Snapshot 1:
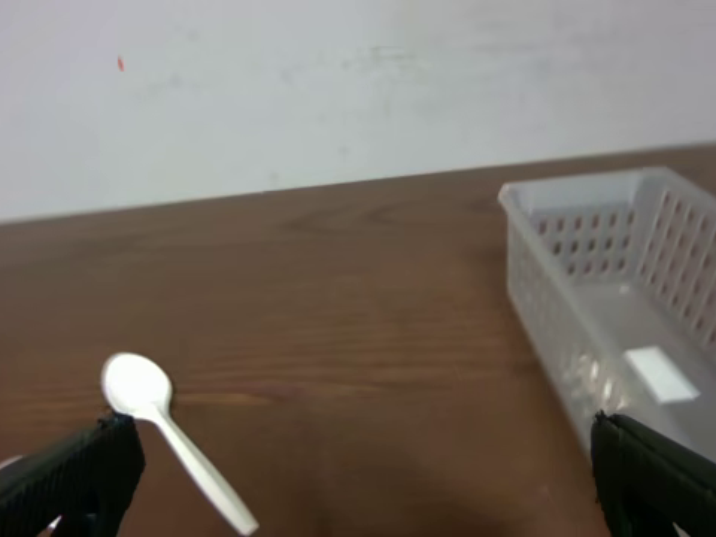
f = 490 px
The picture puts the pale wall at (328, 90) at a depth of 542 millimeters.
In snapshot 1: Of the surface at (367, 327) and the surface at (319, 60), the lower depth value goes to the surface at (367, 327).
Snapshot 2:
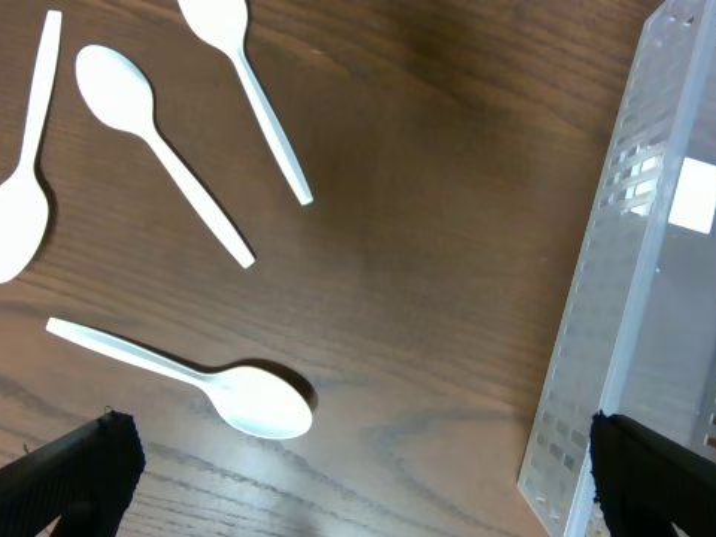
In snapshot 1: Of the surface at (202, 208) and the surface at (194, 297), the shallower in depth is the surface at (194, 297).
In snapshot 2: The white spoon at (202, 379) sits 287 millimeters from the camera.
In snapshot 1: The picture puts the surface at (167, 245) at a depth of 502 millimeters.
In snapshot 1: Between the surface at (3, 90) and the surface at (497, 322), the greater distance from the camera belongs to the surface at (3, 90).
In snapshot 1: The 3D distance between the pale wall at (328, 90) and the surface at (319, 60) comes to 33 millimeters.
